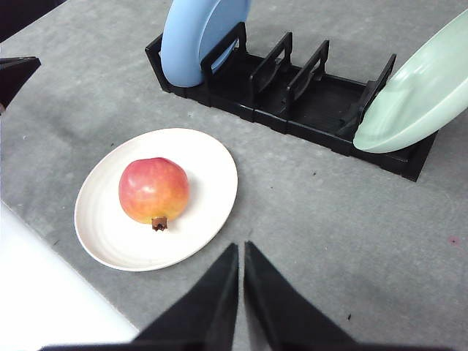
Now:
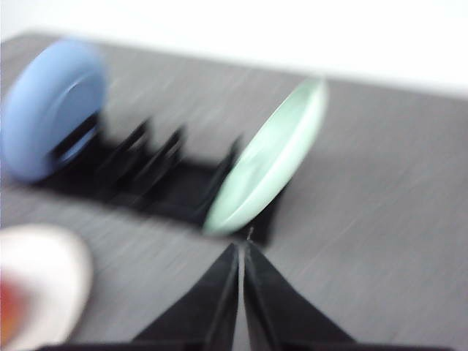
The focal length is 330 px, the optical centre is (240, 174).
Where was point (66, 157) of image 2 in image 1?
[212, 68]
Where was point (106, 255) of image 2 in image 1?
[248, 163]
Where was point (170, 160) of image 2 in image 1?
[311, 76]
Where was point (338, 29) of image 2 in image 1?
out of view
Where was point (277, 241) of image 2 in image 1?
[425, 173]
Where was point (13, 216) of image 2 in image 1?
[168, 119]
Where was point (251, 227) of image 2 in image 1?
[400, 155]
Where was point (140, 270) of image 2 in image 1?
[278, 181]
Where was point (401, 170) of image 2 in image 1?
out of view
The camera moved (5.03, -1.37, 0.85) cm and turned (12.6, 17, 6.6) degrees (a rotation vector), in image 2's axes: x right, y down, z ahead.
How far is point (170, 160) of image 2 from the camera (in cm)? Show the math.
In image 1: (311, 76)
Lens distortion: small
Corrected for the turn = (311, 76) rotated by (-12.6, -17, -6.6) degrees = (204, 151)
Disparity in x = 204 - 170 = 34 px
Pixels from centre = 204 - 240 = -36 px
Depth = (focal length * move right - pixels from centre * move ahead) / disparity = (330 * 5.03 - (-36) * 0.85) / 34 = (1659.9 - (-30.6)) / 34 = 1690.5 / 34 = 49.7 cm
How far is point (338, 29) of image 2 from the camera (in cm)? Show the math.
In image 1: out of view, so can't triangulate
Depth: about 67.5 cm
